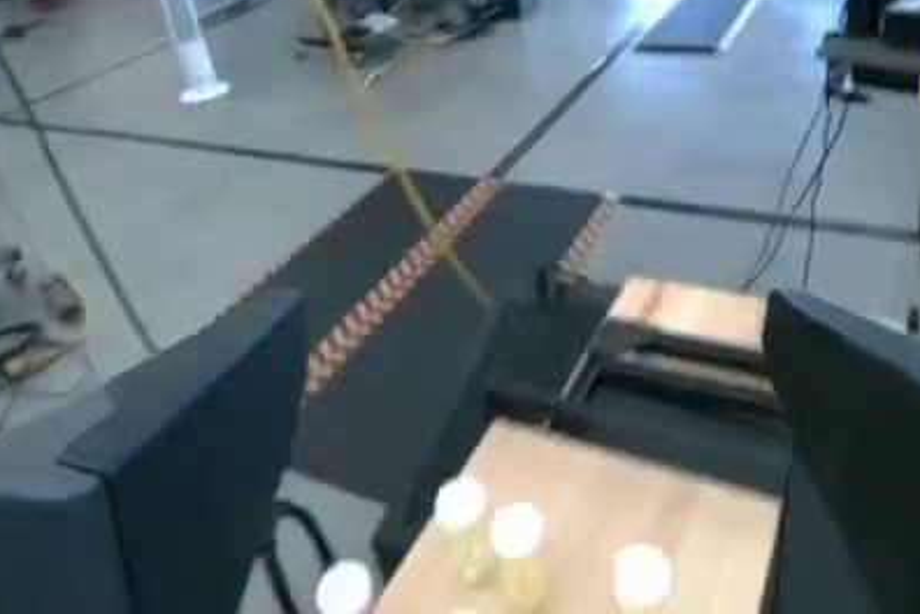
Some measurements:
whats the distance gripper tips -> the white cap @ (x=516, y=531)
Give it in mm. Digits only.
321
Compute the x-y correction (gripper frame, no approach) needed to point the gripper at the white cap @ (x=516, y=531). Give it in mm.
right: 17 and down: 239
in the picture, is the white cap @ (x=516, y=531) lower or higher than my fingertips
lower
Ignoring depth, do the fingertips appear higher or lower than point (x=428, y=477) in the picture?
higher
